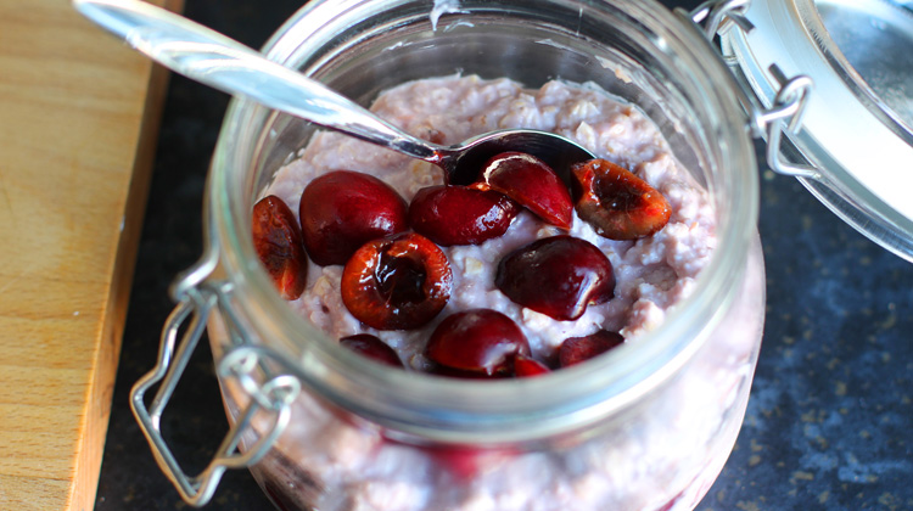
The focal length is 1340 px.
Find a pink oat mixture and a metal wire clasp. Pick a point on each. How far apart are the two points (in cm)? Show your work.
Pink oat mixture: pixel (475, 267), depth ≈ 26.8 cm
Metal wire clasp: pixel (228, 368), depth ≈ 23.5 cm
Difference in the image plane ≈ 4.7 cm
Depth difference = 26.8 - 23.5 = 3.3 cm
Distance = √(difference in the image plane² + depth difference²) = √(4.7² + 3.3²) = 5.7 cm
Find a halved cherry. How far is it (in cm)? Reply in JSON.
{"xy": [556, 276], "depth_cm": 25.8}
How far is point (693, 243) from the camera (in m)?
0.271
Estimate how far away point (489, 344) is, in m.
0.247
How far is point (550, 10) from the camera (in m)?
0.297
